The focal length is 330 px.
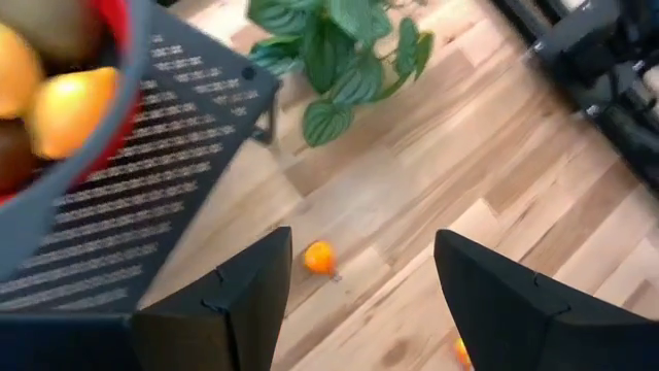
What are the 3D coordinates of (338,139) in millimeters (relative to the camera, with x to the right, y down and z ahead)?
(8, -57, 392)

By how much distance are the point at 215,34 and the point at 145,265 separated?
28.6 cm

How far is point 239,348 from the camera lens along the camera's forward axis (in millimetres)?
63

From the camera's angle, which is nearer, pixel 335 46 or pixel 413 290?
pixel 335 46

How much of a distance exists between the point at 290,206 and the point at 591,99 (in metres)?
0.415

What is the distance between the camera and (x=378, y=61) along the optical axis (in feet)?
1.058

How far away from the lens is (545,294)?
0.207ft

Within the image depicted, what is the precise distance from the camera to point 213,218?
357mm

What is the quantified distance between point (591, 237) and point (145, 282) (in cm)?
50.5

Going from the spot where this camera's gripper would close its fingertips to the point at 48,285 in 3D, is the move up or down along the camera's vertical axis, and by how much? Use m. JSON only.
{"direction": "down", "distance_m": 0.041}

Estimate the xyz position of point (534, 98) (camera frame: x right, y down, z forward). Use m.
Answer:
(0.273, -0.121, 0.444)

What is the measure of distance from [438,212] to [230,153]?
26.4 cm

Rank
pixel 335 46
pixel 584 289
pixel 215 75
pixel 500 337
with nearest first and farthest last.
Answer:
1. pixel 500 337
2. pixel 215 75
3. pixel 335 46
4. pixel 584 289

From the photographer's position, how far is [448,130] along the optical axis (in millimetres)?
417

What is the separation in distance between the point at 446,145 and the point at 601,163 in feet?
0.746

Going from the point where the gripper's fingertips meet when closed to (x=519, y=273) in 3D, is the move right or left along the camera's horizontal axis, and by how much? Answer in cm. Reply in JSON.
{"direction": "right", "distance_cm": 3.1}

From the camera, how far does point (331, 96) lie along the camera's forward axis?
0.311 meters

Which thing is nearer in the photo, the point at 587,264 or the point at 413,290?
the point at 413,290

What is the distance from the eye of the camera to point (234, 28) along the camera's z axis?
15.38 inches

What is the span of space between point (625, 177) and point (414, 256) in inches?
12.81

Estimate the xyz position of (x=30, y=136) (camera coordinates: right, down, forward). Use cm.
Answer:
(-17.2, -3.0, 18.8)

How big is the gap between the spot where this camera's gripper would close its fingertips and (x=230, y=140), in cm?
15.9

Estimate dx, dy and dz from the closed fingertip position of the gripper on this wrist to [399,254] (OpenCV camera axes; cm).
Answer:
(6.7, 5.6, 27.4)

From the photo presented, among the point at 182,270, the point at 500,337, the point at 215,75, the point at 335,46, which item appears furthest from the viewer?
the point at 182,270

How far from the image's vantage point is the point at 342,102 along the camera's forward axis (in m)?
0.319

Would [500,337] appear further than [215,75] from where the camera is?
No

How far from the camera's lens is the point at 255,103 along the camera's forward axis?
0.242 metres
